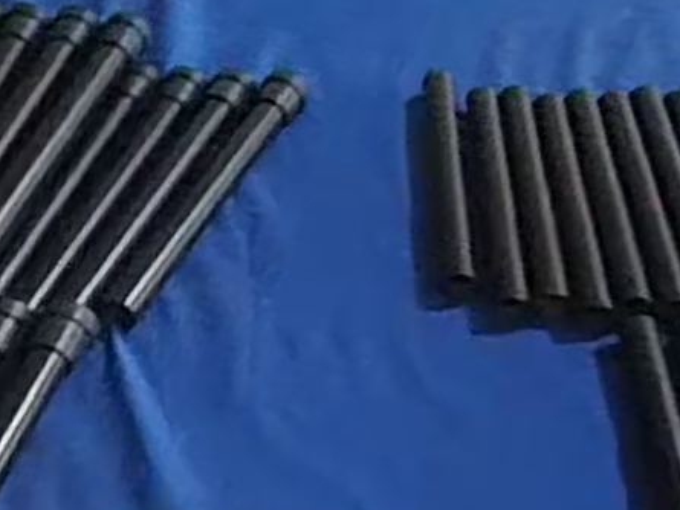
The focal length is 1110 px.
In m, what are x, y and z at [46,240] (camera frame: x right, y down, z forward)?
(-0.184, -0.009, 0.697)

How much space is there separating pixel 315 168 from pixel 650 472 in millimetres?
308

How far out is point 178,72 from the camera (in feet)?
2.640

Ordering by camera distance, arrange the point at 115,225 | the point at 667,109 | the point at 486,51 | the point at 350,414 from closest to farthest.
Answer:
the point at 350,414
the point at 115,225
the point at 667,109
the point at 486,51

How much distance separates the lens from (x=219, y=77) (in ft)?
2.649

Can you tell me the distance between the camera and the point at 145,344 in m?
0.651

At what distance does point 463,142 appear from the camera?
784 mm

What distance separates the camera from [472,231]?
2.379 ft

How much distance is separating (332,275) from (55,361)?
0.181m

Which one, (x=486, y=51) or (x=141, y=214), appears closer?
(x=141, y=214)

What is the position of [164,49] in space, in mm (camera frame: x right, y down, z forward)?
(-133, -156, 838)

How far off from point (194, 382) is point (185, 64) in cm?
27.9

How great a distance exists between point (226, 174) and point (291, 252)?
0.075 meters

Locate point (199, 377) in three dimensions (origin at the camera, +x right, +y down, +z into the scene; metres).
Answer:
(-0.081, 0.071, 0.643)

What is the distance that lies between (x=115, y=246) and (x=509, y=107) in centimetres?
30.4

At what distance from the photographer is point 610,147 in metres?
0.786

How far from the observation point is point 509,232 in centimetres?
72.1

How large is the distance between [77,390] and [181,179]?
174 millimetres

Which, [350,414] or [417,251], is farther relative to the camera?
[417,251]

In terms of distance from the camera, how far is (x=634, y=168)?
30.27 inches

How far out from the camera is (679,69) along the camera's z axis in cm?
86.7

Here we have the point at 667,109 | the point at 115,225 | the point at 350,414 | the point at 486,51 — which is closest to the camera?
the point at 350,414
